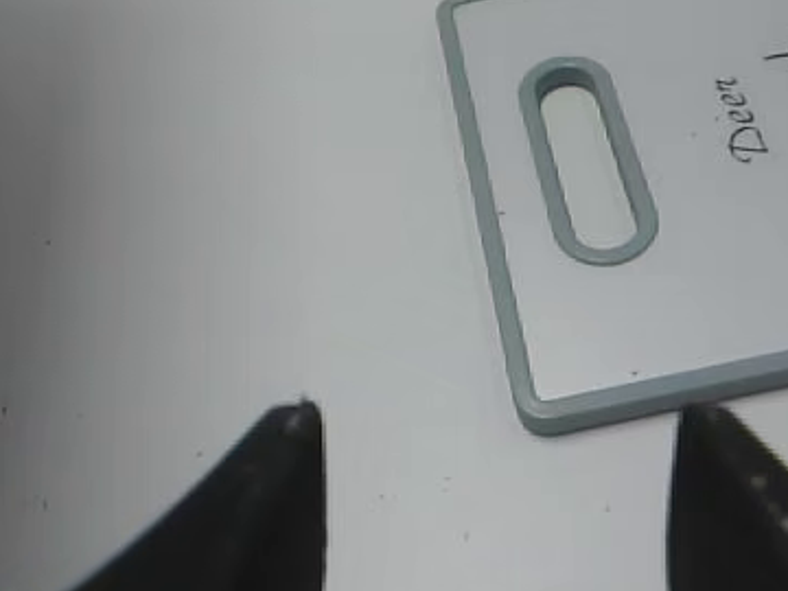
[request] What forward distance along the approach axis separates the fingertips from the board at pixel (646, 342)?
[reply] 230 millimeters.
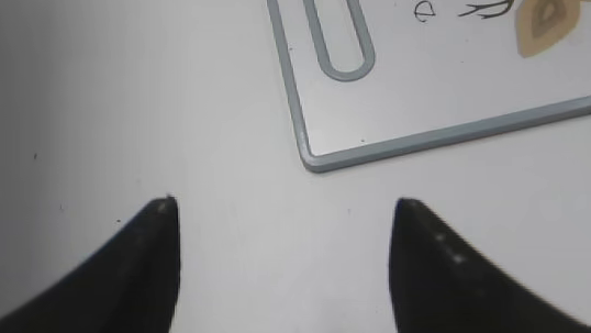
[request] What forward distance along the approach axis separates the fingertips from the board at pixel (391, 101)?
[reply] 233 millimeters.
